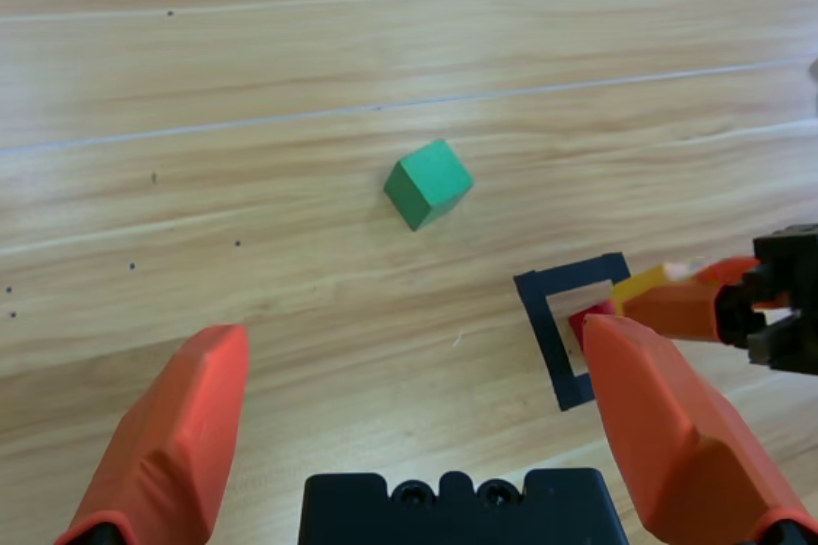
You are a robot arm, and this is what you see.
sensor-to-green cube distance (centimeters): 38.2
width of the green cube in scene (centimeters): 5.3
